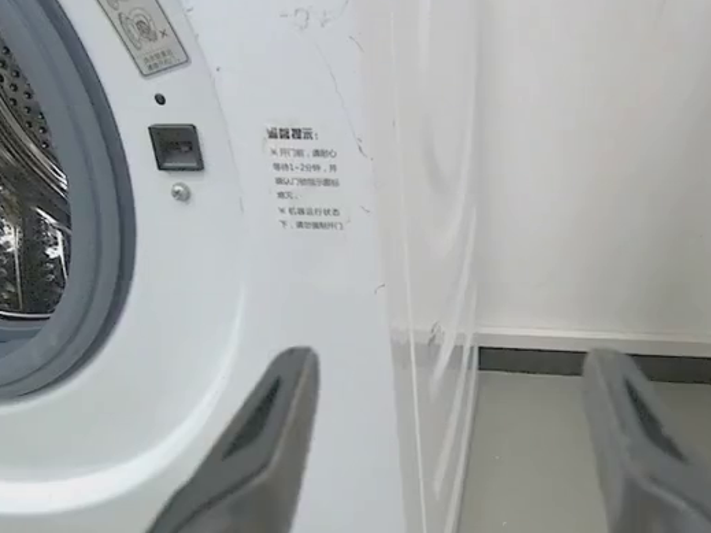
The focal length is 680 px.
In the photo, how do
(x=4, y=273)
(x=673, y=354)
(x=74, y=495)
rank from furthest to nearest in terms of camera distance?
(x=673, y=354) > (x=4, y=273) > (x=74, y=495)

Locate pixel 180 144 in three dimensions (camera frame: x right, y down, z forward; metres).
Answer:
(-0.081, -0.057, 0.337)

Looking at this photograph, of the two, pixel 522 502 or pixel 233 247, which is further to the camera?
pixel 522 502

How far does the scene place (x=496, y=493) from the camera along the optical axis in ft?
2.449

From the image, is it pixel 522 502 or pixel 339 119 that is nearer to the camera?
pixel 339 119

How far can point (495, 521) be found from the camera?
0.708m

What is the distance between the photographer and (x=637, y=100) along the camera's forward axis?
0.733 meters

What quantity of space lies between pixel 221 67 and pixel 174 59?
0.122ft

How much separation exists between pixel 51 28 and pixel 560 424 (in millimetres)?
722

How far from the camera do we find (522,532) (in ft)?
2.259

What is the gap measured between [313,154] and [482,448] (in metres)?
0.611

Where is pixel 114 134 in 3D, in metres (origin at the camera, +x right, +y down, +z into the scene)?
(-0.114, -0.062, 0.347)

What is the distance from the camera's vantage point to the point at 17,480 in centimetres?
48.8

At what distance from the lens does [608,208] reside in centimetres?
79.8

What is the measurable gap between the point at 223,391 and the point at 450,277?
25.6 cm

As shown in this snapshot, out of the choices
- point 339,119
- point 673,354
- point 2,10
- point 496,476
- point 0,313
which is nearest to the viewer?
point 339,119

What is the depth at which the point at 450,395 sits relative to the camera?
59.6 centimetres

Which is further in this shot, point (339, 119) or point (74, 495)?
point (74, 495)

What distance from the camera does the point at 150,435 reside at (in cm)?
43.5

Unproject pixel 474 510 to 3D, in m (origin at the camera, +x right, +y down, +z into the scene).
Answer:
(0.134, 0.274, 0.727)

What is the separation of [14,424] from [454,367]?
13.79 inches

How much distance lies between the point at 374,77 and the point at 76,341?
243 mm

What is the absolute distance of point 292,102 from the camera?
293 mm
